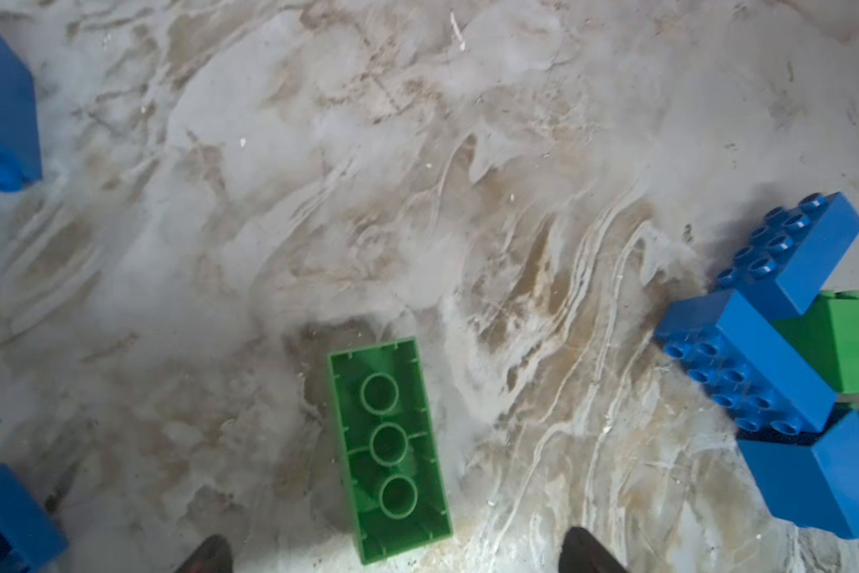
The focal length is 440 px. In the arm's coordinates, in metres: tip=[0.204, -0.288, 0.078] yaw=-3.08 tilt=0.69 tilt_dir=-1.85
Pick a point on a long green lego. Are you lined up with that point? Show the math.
Long green lego: at (390, 448)
Spot straight below the gripper: (349, 508)
Gap right in the picture: about 0.013 m
Gap up in the picture: about 0.018 m
Picture right, in the arm's axes = (cos(yaw), sin(yaw)) = (cos(-3.08), sin(-3.08)) = (-0.998, -0.062)
Picture up, in the arm's axes = (-sin(yaw), cos(yaw)) = (0.062, -0.998)
Move = gap right * picture right + gap up * picture up = 0.013 * (-0.998, -0.062) + 0.018 * (0.062, -0.998) = (-0.012, -0.019) m
Target = tip + move = (0.204, -0.288) + (-0.012, -0.019) = (0.192, -0.307) m
Length of the move = sqrt((-0.012)^2 + (-0.019)^2) = 0.022 m
Lined up (within 0.02 m)? 0.022 >= 0.02, so no
